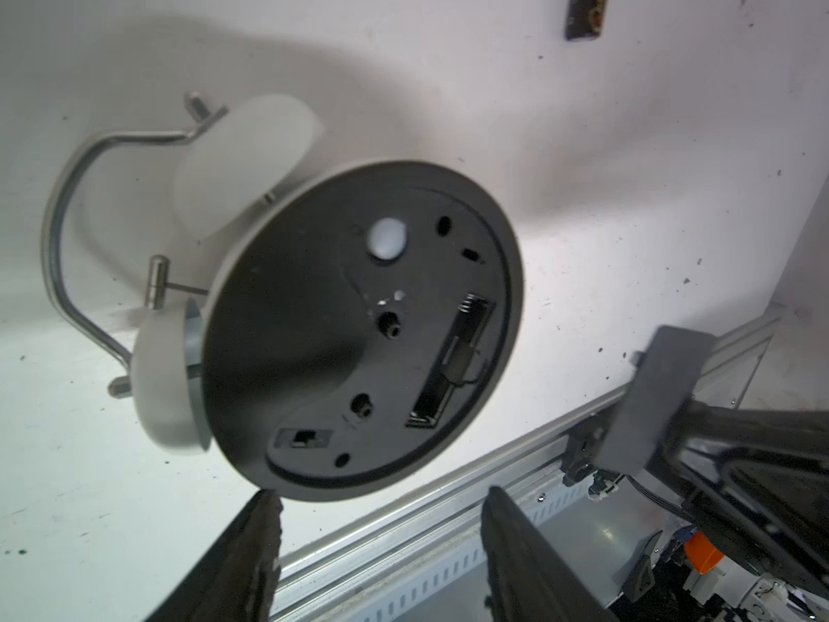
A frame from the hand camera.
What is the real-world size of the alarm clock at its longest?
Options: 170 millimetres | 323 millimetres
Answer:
170 millimetres
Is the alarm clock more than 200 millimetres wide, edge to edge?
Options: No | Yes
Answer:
No
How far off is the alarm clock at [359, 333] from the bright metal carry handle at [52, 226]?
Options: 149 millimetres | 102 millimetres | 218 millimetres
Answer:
102 millimetres
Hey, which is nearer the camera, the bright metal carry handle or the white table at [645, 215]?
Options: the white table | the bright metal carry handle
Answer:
the bright metal carry handle
